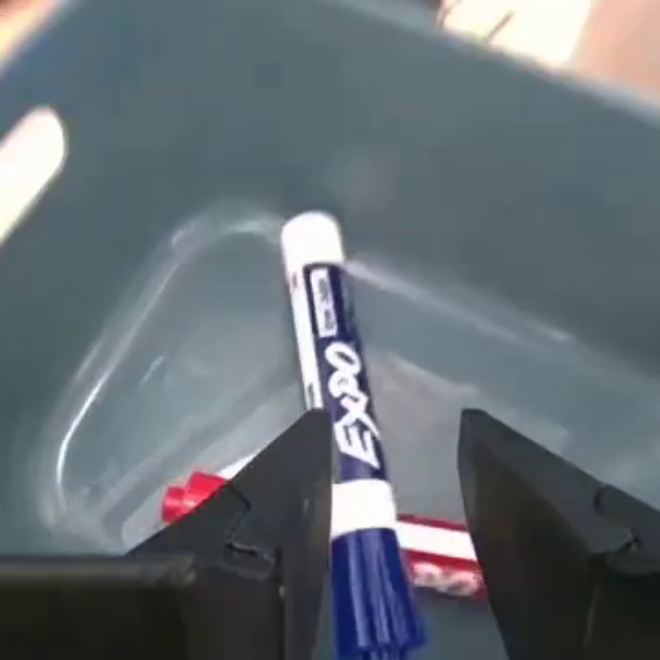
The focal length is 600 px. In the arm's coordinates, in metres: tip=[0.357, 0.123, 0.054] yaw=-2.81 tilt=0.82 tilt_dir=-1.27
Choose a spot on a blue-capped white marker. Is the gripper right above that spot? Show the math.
Blue-capped white marker: at (374, 616)
Spot straight below the gripper: (388, 471)
Gap right in the image: about -0.004 m
Gap up in the image: about -0.029 m
Image right, in the arm's axes = (cos(yaw), sin(yaw)) = (cos(-2.81), sin(-2.81)) = (-0.946, -0.326)
Image up, in the arm's axes = (-sin(yaw), cos(yaw)) = (0.326, -0.946)
Move = gap right * image right + gap up * image up = -0.004 * (-0.946, -0.326) + (-0.029) * (0.326, -0.946) = (-0.006, 0.029) m
Goal = tip + move = (0.357, 0.123) + (-0.006, 0.029) = (0.351, 0.152) m
Length of the move = sqrt((-0.006)^2 + 0.029^2) = 0.030 m
Lined up (within 0.02 m)? 0.030 >= 0.02, so no
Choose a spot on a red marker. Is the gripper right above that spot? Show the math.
Red marker: at (437, 541)
Spot straight below the gripper: (388, 471)
Gap right in the image: about 0.013 m
Gap up in the image: about -0.013 m
Image right, in the arm's axes = (cos(yaw), sin(yaw)) = (cos(-2.81), sin(-2.81)) = (-0.946, -0.326)
Image up, in the arm's axes = (-sin(yaw), cos(yaw)) = (0.326, -0.946)
Move = gap right * image right + gap up * image up = 0.013 * (-0.946, -0.326) + (-0.013) * (0.326, -0.946) = (-0.017, 0.008) m
Goal = tip + move = (0.357, 0.123) + (-0.017, 0.008) = (0.340, 0.131) m
Length of the move = sqrt((-0.017)^2 + 0.008^2) = 0.019 m
Lined up (within 0.02 m)? 0.019 < 0.02, so yes
